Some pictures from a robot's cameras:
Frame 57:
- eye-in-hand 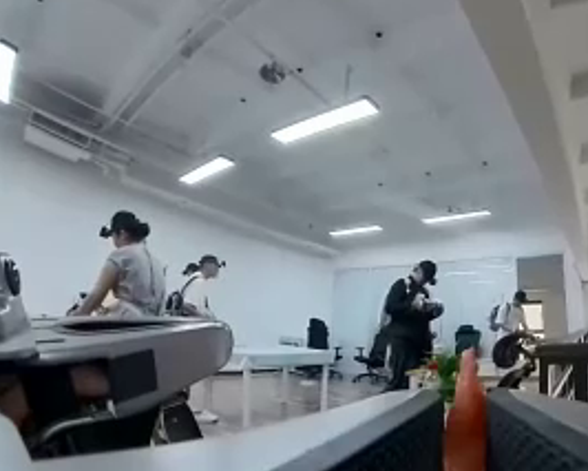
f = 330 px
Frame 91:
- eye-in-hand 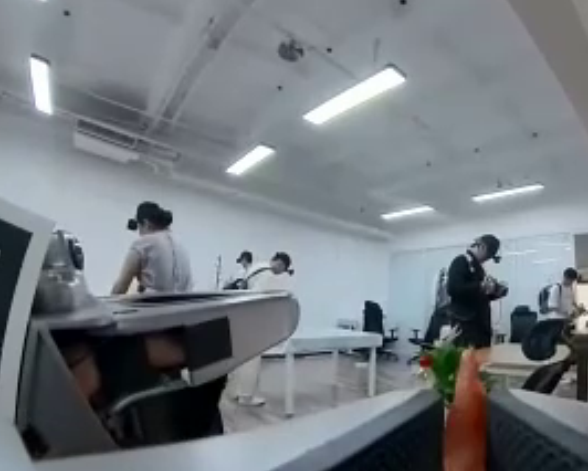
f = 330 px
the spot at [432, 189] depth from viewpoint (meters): 6.8
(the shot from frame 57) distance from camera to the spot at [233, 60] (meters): 3.9
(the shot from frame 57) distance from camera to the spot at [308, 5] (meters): 2.9
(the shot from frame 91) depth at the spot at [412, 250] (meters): 7.0
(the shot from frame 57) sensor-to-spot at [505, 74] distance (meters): 1.1
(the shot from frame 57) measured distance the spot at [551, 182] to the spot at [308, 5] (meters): 2.7
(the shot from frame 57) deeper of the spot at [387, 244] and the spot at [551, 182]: spot at [387, 244]
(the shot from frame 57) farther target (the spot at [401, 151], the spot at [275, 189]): spot at [275, 189]
